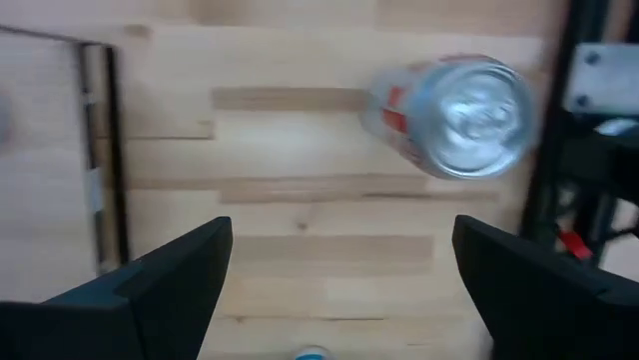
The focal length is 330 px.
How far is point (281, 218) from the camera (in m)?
0.297
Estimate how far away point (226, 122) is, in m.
0.270
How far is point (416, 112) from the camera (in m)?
0.161
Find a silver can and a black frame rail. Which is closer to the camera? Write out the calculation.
Silver can: at (449, 111), depth ≈ 15.5 cm
Black frame rail: at (81, 45), depth ≈ 21.8 cm
Depths: 15.5 < 21.8
Closer: silver can
